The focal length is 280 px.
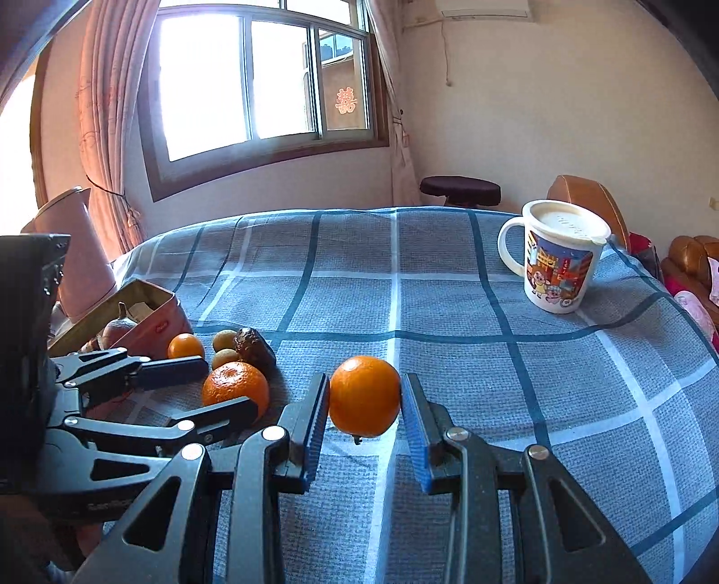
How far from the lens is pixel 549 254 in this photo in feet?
0.68

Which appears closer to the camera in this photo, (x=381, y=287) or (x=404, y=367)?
(x=404, y=367)

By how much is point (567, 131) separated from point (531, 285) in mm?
2150

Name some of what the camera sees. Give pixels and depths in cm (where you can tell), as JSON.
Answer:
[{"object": "white cartoon mug", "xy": [560, 256], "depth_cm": 20.0}, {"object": "pink kettle", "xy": [76, 251]}]

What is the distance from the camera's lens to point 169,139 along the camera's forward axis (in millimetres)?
858

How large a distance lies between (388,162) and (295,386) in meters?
2.32

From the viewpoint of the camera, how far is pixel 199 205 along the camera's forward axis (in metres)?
1.06

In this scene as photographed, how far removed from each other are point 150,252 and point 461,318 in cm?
51.1

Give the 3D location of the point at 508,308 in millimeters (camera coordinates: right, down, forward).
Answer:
(149, -1, 254)

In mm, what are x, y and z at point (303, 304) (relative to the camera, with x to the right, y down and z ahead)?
(-62, -5, 283)

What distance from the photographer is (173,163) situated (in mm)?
898

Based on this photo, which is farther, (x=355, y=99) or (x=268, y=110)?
(x=355, y=99)

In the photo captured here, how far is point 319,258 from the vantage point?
33.5 cm

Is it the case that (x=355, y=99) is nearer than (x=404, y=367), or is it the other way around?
(x=404, y=367)

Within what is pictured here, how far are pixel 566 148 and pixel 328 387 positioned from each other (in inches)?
92.97

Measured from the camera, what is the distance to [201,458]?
6.1cm

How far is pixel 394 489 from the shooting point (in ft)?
0.40

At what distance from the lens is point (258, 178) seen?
1266mm
